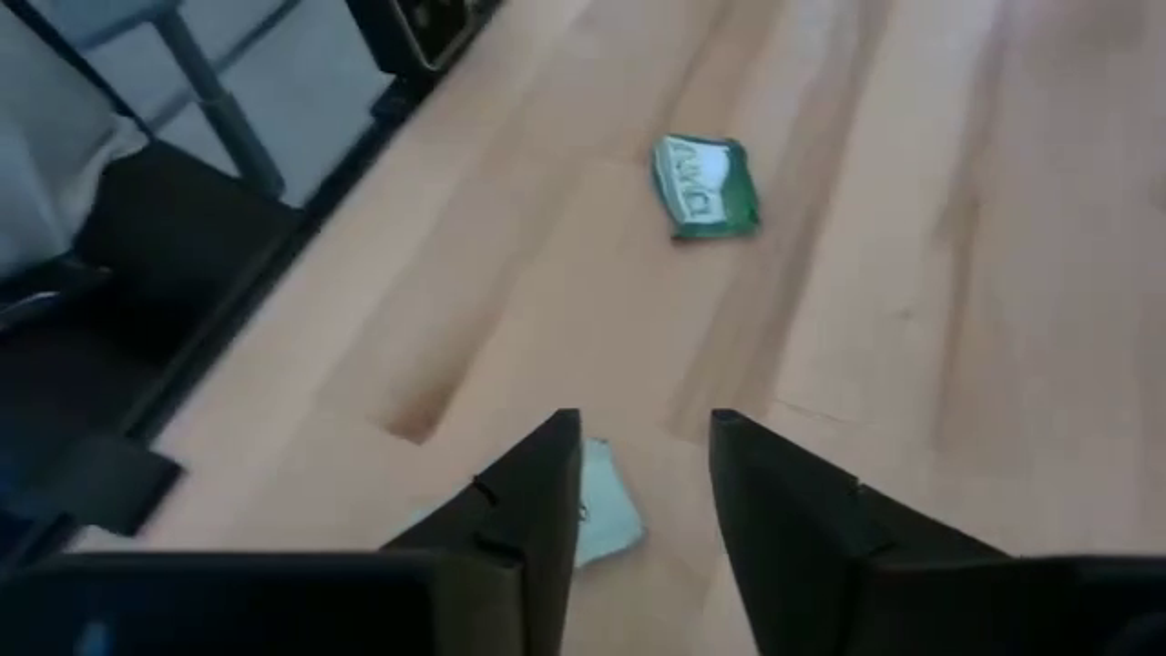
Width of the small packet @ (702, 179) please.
About 3.5 cm
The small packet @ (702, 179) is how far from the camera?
About 21.5 cm
